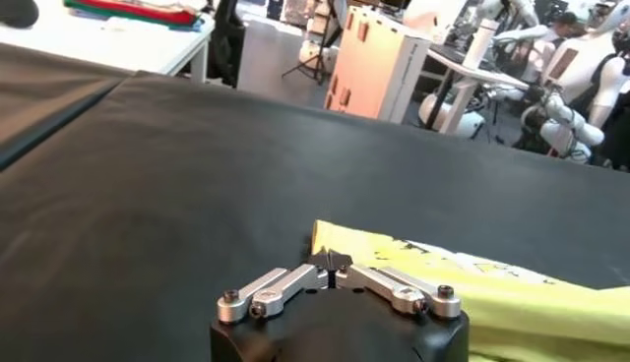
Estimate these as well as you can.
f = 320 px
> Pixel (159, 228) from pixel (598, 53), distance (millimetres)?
2299 mm
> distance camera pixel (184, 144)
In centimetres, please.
38.8 cm
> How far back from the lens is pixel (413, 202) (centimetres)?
41.0 cm
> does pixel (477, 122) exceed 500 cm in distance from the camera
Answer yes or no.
no
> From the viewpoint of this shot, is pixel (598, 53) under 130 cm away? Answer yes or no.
no
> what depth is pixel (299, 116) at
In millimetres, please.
533 mm
